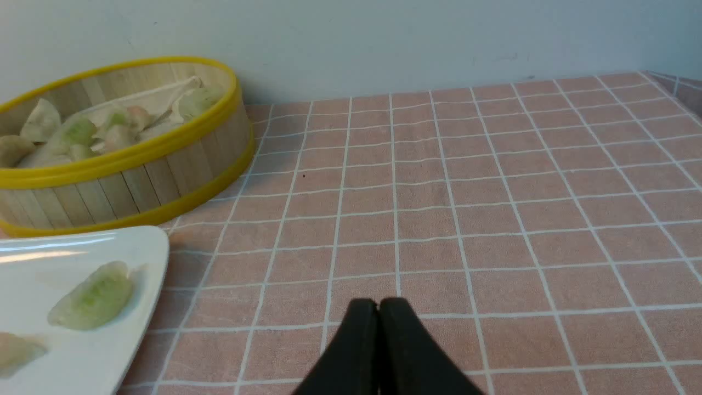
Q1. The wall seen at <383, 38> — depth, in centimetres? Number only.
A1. 56.5

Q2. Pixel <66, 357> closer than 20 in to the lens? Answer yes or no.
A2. Yes.

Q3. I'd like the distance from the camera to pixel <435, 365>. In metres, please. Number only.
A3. 0.084

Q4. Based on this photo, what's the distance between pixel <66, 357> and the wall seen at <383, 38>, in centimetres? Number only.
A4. 43.4

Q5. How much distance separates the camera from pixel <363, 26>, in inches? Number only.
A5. 22.0

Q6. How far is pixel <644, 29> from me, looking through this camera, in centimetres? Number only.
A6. 54.7

